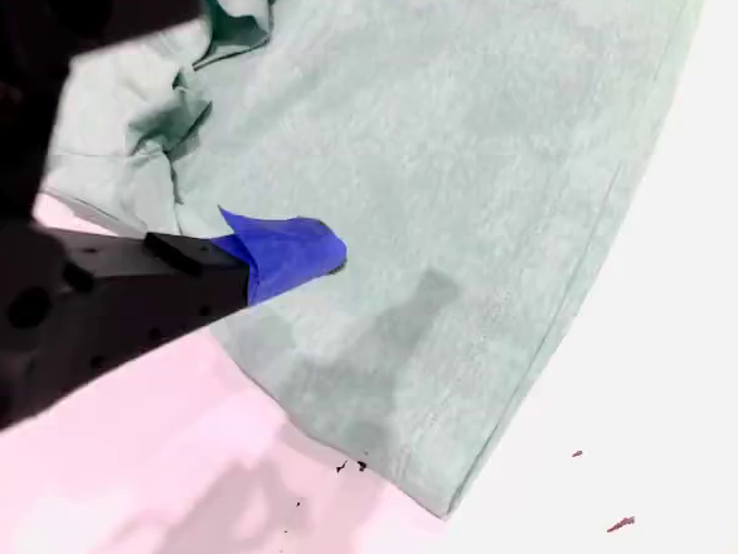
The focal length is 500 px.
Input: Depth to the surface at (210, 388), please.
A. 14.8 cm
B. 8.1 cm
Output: A.
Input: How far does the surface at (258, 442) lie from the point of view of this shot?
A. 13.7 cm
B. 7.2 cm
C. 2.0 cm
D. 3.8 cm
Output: A.
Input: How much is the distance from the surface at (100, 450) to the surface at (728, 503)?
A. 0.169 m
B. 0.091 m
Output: A.
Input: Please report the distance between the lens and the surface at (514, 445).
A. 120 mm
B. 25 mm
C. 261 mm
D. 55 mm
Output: A.
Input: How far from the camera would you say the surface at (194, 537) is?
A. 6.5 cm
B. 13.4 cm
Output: B.
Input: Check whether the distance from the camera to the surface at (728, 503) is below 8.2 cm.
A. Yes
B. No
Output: B.
